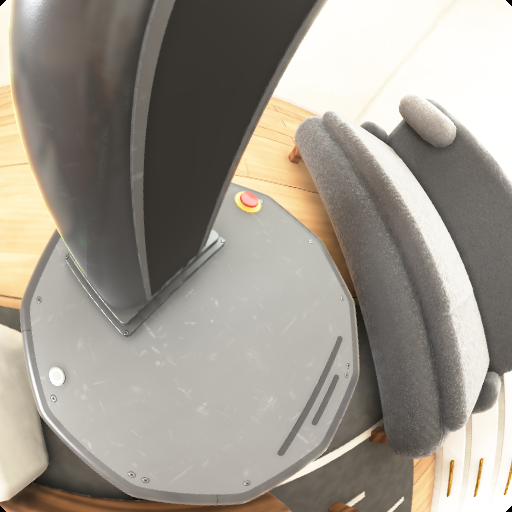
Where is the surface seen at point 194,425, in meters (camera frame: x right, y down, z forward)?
(-0.065, 0.179, 0.172)

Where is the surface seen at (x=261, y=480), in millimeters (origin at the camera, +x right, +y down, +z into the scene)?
(6, 265, 155)

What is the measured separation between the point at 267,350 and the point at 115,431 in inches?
8.07

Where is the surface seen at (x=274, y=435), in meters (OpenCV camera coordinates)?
(0.022, 0.214, 0.194)

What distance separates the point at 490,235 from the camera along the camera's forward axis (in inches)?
19.91

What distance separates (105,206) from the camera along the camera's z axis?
0.08m

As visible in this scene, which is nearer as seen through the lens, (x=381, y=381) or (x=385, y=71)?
(x=381, y=381)

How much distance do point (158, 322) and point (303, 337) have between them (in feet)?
0.62

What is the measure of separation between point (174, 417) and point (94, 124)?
0.25 m

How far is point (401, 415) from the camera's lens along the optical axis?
377 mm

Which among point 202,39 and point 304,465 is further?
point 304,465

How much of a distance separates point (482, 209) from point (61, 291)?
1.26 metres

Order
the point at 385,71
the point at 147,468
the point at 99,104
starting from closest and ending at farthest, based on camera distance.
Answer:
1. the point at 99,104
2. the point at 147,468
3. the point at 385,71

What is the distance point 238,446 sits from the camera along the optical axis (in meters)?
0.17

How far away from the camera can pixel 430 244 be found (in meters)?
0.46

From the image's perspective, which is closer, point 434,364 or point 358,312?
point 434,364

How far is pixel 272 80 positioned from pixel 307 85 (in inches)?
81.30

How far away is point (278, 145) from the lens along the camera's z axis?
1080 mm

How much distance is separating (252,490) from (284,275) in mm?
304

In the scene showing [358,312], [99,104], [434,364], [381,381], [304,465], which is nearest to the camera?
[99,104]

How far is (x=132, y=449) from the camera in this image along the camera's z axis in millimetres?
131

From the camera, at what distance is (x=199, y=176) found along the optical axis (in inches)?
4.92

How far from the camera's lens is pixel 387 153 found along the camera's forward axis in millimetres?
757
